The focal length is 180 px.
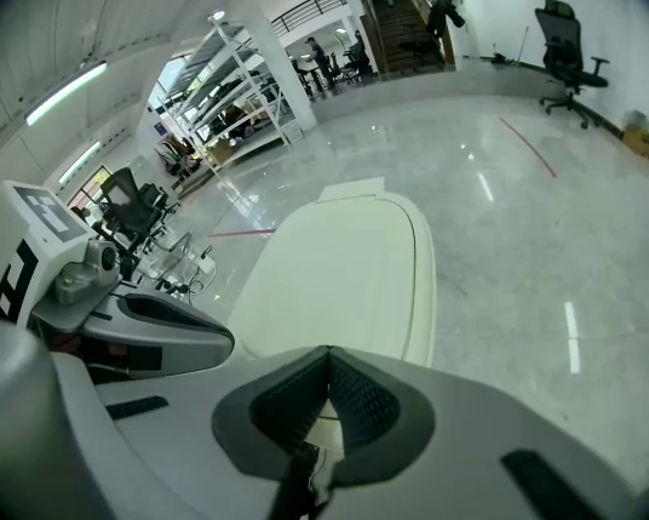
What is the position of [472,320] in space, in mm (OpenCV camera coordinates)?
(395, 163, 392)

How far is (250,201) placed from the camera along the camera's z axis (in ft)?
4.818

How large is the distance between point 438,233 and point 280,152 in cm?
225.2

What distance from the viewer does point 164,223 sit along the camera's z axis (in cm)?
323.1

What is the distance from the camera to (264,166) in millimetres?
2002

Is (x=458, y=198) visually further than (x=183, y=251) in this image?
No

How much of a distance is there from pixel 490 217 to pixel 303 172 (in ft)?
4.170

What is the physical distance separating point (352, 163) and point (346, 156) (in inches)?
5.90

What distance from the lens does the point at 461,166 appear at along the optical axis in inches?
28.30

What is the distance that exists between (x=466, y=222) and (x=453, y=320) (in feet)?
1.220

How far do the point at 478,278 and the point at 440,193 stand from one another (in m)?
0.422

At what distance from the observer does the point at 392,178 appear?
34.14 inches

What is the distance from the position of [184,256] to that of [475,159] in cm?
224.7

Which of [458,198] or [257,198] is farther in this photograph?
[257,198]

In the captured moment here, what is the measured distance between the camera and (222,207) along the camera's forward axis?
5.762ft

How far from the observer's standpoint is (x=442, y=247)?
54.7 centimetres

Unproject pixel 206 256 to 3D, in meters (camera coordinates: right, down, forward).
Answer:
(-0.846, -0.026, 1.184)

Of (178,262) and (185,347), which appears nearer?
(185,347)

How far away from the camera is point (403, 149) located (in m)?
1.005

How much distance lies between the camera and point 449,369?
0.358m

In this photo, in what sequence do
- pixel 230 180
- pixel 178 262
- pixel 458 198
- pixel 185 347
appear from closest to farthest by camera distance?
pixel 185 347, pixel 458 198, pixel 178 262, pixel 230 180

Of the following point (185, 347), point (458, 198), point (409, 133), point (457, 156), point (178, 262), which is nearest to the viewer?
point (185, 347)

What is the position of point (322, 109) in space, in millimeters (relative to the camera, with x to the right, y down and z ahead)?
(-40, -2169, 2200)
